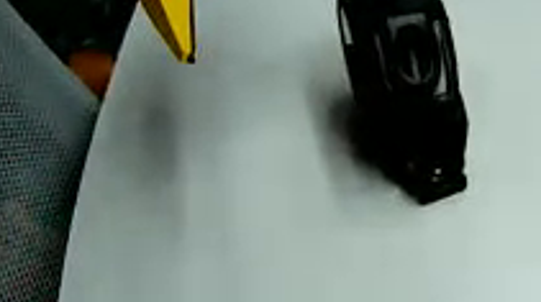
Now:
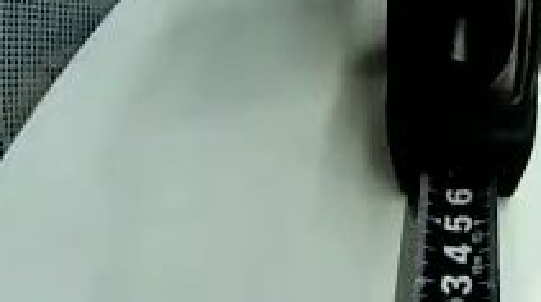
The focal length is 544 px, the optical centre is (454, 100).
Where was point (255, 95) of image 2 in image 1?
[252, 160]
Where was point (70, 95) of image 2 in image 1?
[93, 209]
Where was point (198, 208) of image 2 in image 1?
[254, 243]
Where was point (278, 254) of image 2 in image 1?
[328, 248]
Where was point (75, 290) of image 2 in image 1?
out of view
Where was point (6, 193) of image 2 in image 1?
[79, 296]
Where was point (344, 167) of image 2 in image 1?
[343, 183]
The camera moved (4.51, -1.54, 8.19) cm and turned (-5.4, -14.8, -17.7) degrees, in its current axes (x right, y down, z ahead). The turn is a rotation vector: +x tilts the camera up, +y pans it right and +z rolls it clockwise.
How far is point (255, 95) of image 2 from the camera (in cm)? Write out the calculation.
Match in image 1: (252, 160)
Lens distortion: too large to triangulate
Depth by eye ≈ 21.0 cm
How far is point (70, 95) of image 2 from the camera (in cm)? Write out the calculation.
Match in image 1: (93, 209)
Lens distortion: too large to triangulate
Depth by eye ≈ 20.6 cm
